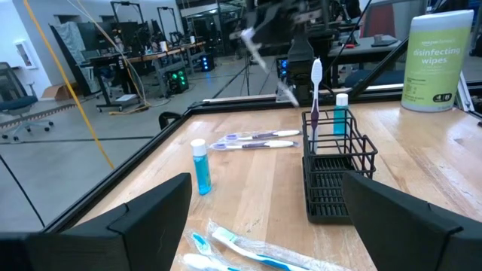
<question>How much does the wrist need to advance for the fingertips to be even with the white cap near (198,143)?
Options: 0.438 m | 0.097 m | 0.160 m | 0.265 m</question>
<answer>0.265 m</answer>
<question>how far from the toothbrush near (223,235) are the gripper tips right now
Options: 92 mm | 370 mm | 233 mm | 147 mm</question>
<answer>233 mm</answer>
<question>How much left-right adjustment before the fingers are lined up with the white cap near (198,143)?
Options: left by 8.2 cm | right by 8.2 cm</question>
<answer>left by 8.2 cm</answer>
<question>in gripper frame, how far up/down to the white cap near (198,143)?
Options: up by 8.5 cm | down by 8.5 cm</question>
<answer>down by 8.5 cm</answer>
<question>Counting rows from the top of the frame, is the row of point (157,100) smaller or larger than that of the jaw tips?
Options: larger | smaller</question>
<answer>smaller</answer>
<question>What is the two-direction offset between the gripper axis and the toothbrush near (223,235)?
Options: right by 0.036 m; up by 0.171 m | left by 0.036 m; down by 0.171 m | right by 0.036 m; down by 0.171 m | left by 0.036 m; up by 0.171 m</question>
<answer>left by 0.036 m; down by 0.171 m</answer>
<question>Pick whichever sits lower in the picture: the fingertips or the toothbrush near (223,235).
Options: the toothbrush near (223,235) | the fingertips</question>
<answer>the toothbrush near (223,235)</answer>
